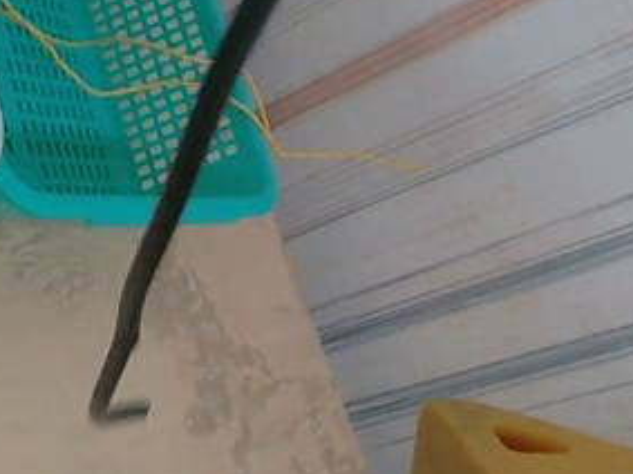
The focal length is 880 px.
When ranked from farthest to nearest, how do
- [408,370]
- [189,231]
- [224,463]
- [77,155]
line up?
[408,370], [189,231], [224,463], [77,155]

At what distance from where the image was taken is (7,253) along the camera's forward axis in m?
0.511

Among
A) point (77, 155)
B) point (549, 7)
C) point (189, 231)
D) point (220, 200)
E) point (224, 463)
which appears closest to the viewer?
point (220, 200)

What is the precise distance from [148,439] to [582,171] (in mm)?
427

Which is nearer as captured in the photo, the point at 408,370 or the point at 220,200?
the point at 220,200

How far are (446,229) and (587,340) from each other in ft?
0.478

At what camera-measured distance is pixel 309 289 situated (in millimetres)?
884

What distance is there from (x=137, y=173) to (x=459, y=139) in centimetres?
31.7

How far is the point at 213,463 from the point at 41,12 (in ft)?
1.127

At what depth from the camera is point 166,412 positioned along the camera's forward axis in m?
0.591

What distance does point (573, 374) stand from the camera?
0.791 m

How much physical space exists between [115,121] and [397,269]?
0.327 m

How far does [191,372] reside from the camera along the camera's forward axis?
63.0cm

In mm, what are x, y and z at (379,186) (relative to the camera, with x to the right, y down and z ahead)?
(56, -49, 843)

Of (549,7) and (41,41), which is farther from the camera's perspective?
(549,7)

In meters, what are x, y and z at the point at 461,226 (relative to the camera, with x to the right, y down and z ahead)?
(0.127, -0.011, 0.817)

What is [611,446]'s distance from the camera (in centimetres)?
8.7

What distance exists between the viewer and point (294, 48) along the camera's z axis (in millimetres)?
865

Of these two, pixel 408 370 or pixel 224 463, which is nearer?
pixel 224 463

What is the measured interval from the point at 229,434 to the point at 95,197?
26.8 cm

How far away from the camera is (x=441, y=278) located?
828 mm

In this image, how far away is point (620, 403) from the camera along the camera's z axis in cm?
77.9

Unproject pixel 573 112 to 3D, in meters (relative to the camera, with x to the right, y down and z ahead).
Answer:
(0.213, -0.106, 0.767)
